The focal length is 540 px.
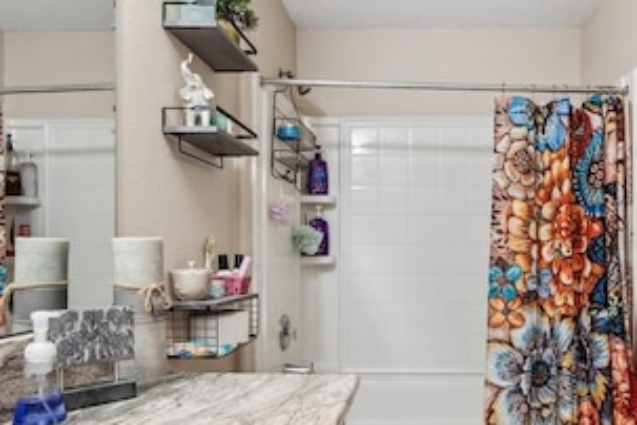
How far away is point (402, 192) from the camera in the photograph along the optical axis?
2903 mm

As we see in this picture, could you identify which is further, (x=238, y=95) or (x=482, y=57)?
(x=482, y=57)

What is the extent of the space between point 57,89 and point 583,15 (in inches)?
94.8

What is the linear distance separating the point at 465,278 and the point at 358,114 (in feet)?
3.46

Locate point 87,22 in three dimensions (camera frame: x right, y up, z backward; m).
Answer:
(-0.46, 0.38, -1.27)

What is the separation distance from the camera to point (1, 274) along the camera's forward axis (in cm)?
108

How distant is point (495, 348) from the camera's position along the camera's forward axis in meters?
1.97

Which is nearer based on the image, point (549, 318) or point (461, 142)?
point (549, 318)

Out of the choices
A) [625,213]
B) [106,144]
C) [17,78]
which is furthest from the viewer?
[625,213]

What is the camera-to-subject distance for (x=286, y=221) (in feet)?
8.33

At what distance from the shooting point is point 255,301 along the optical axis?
1.95 metres

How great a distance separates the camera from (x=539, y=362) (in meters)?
1.93

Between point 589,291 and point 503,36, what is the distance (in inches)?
60.2

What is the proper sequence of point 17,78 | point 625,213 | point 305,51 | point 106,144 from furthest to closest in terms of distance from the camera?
point 305,51, point 625,213, point 106,144, point 17,78

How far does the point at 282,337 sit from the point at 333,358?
1.84 feet

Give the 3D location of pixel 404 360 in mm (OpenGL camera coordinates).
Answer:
(479, -804, -2808)

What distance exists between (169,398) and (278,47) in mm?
1878

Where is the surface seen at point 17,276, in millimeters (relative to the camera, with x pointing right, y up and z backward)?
(-537, -128, -1114)

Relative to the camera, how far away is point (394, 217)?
9.52ft

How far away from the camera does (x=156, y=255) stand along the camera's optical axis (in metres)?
1.31

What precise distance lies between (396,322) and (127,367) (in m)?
1.82

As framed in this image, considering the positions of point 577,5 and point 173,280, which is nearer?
point 173,280

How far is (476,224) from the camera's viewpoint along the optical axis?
2820 millimetres
